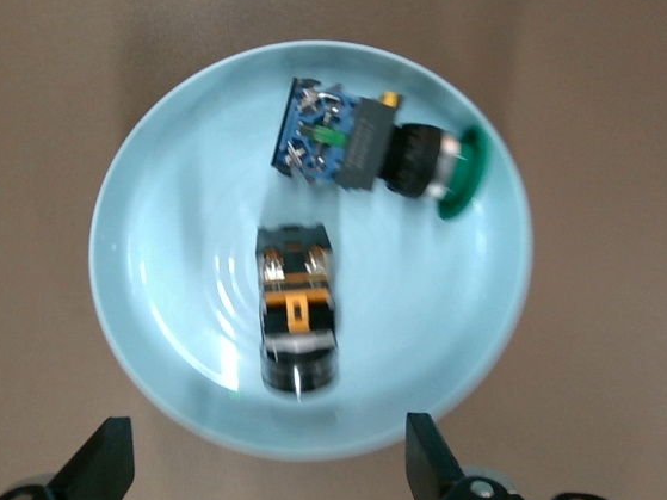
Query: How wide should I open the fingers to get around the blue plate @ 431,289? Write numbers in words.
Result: Eighteen centimetres.
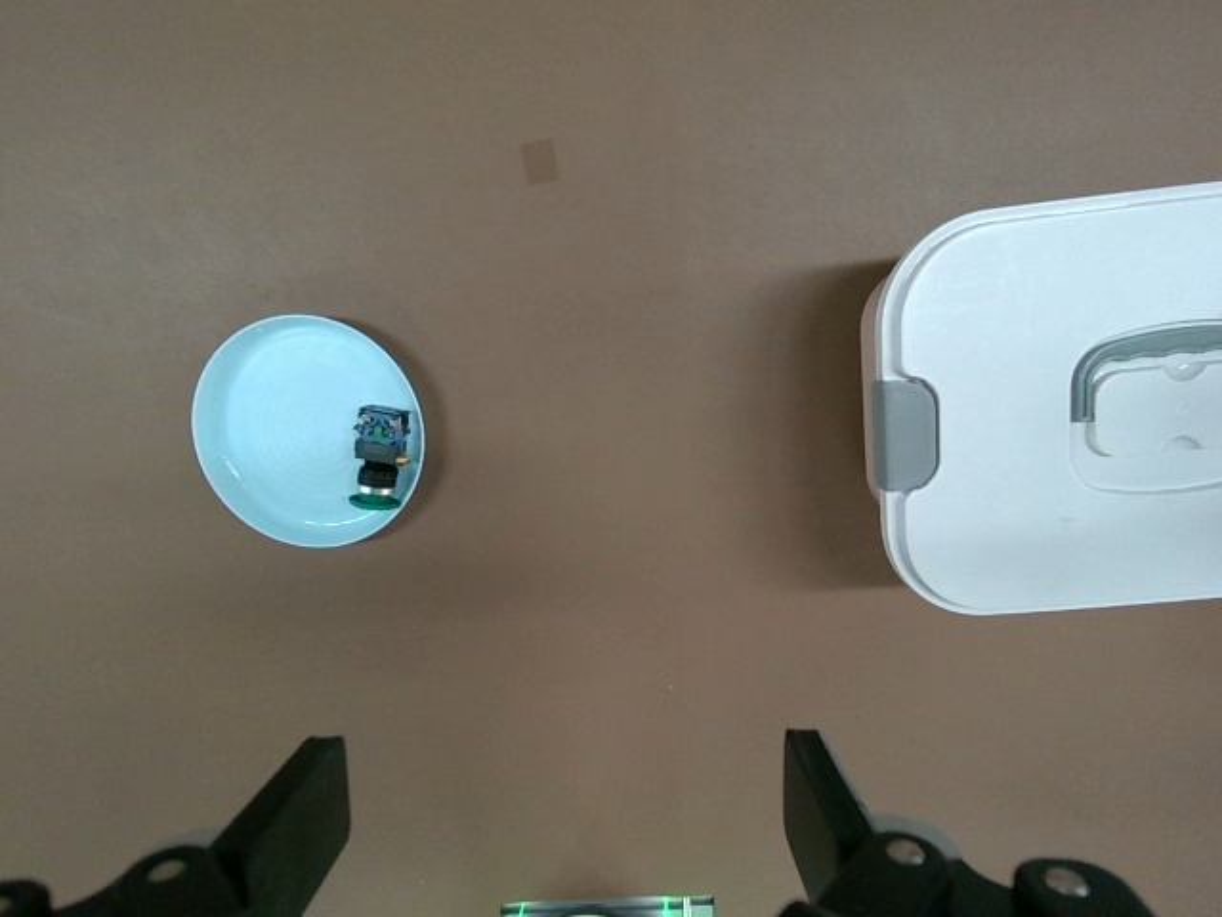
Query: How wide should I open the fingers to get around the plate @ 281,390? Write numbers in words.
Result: Nineteen centimetres.
